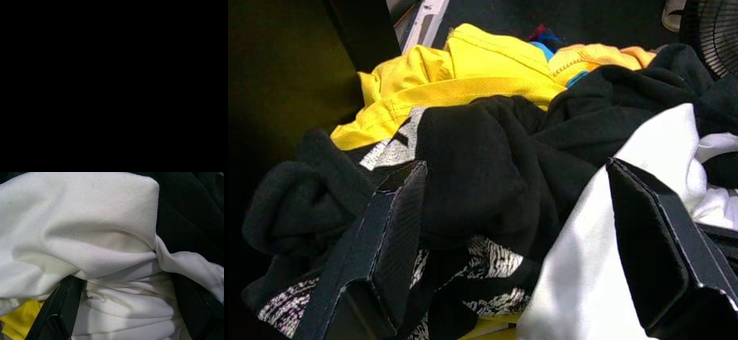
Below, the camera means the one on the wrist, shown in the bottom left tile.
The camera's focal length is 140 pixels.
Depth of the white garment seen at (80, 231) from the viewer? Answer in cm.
6.5
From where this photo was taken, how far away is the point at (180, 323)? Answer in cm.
9.2
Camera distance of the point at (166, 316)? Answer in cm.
9.1
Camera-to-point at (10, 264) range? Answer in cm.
7.9
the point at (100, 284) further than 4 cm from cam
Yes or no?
yes
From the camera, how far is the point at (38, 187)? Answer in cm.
6.8
